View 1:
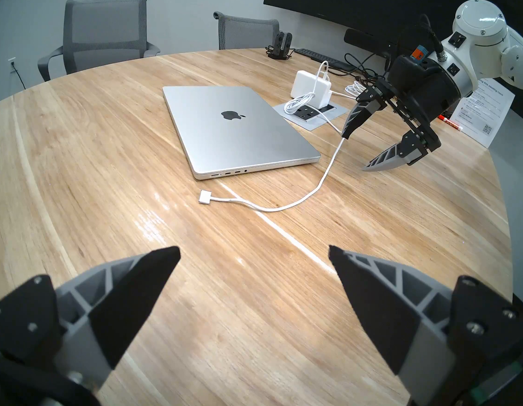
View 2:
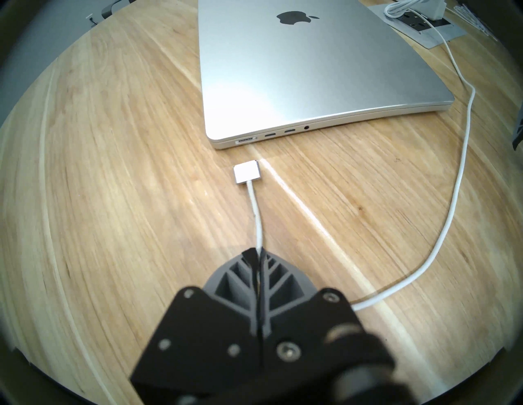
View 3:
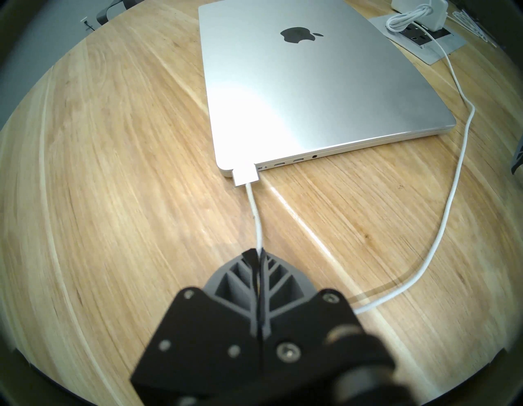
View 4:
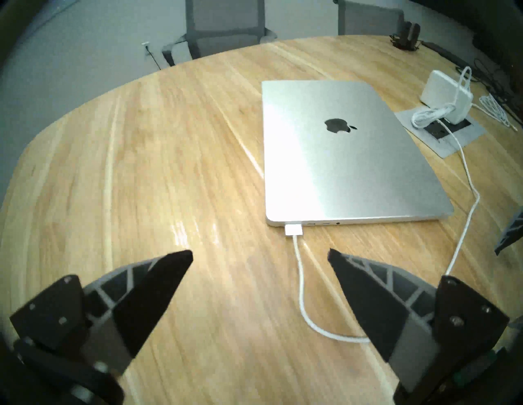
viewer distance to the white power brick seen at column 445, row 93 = 29.2 centimeters
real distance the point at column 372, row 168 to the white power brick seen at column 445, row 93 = 27.1 centimeters
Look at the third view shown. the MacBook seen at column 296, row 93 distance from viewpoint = 16.5 centimeters
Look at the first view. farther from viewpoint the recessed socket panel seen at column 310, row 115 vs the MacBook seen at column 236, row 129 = the recessed socket panel
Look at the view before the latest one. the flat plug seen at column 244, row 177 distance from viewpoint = 14.0 centimeters
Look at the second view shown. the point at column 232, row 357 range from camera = 5.1 centimeters
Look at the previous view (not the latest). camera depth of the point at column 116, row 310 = 13.0 centimeters
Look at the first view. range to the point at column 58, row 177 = 25.4 centimeters
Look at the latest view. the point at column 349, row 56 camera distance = 50.7 centimeters
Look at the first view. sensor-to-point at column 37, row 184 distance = 23.8 centimeters
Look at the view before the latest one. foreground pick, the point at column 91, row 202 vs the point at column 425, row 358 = the point at column 425, row 358
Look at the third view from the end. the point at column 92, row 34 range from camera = 30.2 centimeters
